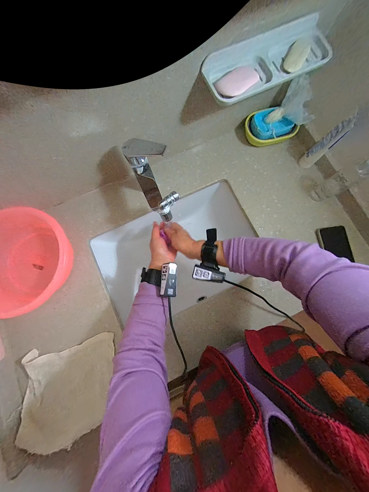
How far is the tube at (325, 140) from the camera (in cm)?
41.5
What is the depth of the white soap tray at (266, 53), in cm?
31.3
